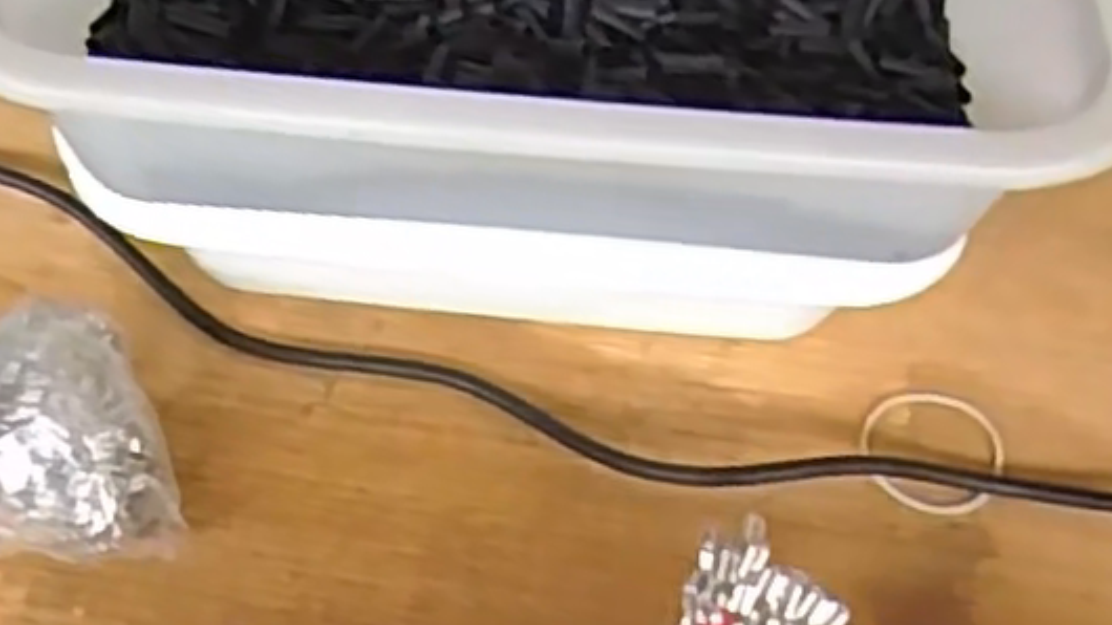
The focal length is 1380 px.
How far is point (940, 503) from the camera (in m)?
0.458
